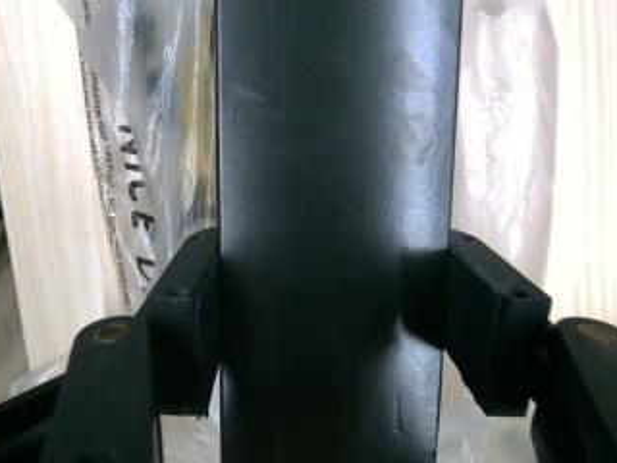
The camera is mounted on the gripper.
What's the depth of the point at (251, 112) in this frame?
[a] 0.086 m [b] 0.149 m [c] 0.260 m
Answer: [a] 0.086 m
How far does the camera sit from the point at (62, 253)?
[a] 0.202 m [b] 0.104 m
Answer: [a] 0.202 m
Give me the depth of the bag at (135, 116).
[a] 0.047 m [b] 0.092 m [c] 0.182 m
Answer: [c] 0.182 m
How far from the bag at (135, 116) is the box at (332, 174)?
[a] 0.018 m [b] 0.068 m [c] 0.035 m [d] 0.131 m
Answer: [d] 0.131 m
